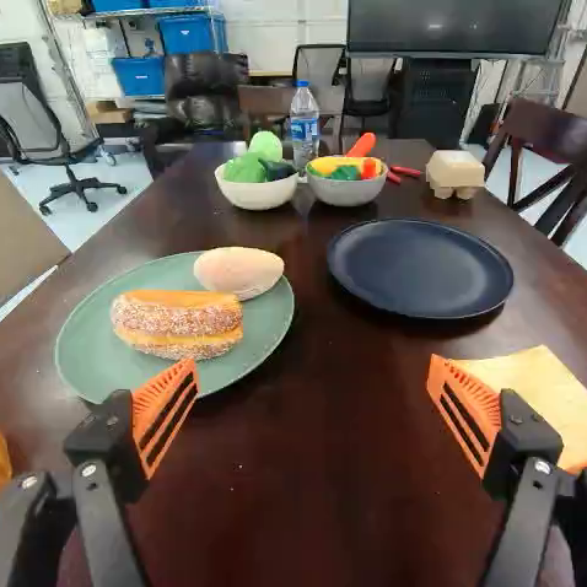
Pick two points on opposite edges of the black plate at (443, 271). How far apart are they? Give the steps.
True span ≈ 24.8 cm
Opposite edges: (328, 257), (512, 280)
Apparent span = √((512 - 328)² + (280 - 257)²) = 185 px
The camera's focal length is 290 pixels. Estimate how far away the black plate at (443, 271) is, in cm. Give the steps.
Depth = focal length · true span / apparent span = 290 · 24.8 / 185 = 38.9 cm
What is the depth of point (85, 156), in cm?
216.5
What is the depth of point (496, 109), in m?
3.403
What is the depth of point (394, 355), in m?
0.309
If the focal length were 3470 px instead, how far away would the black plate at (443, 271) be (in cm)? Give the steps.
Depth = focal length · true span / apparent span = 3470 · 24.8 / 185 = 465.2 cm
